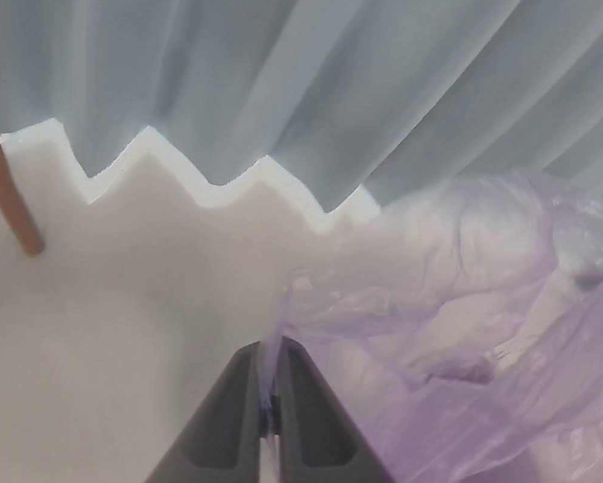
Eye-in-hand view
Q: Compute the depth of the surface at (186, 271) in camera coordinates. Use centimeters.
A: Estimated at 40.8 cm.
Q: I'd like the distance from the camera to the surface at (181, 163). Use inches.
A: Maybe 18.7 in.
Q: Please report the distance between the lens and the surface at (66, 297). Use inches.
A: 12.2 in or so.
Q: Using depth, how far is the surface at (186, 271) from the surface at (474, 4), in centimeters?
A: About 48.9 cm.
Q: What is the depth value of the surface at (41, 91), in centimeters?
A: 29.3 cm.
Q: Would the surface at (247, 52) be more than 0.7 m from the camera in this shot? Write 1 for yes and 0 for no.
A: 0
